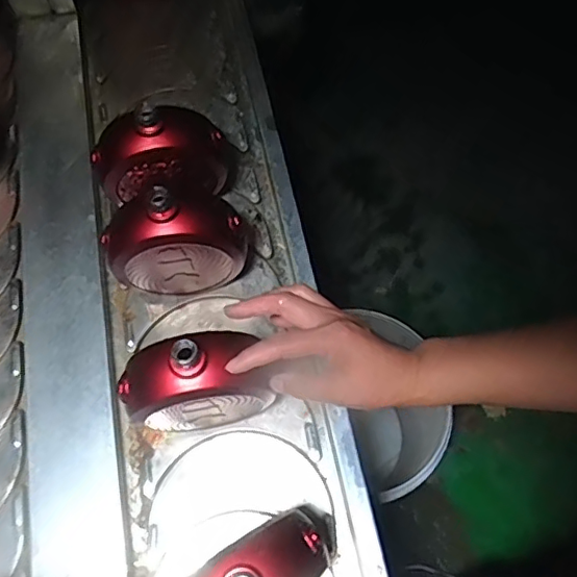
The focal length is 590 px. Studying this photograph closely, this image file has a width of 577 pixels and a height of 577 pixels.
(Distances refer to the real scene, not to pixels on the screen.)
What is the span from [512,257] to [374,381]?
1099 millimetres

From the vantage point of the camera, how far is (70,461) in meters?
0.587

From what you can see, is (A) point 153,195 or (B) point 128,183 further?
(B) point 128,183

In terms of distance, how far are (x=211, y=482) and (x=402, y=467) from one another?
0.782 meters

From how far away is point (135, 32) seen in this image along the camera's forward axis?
81.3cm

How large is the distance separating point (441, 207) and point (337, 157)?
0.991ft

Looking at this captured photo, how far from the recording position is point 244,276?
2.177ft

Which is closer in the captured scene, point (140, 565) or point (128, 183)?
point (140, 565)

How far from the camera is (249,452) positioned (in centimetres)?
59.5

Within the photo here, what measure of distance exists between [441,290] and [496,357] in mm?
1050

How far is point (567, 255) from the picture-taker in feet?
4.853

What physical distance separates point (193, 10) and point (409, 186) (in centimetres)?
76.3

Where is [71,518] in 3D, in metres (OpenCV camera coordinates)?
(-0.210, 0.222, 0.568)

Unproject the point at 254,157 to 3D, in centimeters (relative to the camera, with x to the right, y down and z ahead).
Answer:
(-4.3, -16.6, 74.4)

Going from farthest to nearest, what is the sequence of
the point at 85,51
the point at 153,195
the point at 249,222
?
the point at 85,51 > the point at 249,222 > the point at 153,195

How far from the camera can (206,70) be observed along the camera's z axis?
77.8cm

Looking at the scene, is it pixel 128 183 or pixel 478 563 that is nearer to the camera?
pixel 128 183

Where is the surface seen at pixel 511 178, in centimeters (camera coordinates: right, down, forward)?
(51.6, -25.4, 135.6)

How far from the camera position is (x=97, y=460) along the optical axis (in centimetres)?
58.7

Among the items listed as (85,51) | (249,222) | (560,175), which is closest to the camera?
(249,222)

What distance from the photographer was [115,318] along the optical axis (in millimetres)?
641

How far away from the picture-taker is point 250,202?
27.63 inches

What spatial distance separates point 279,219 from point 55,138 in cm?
30.3
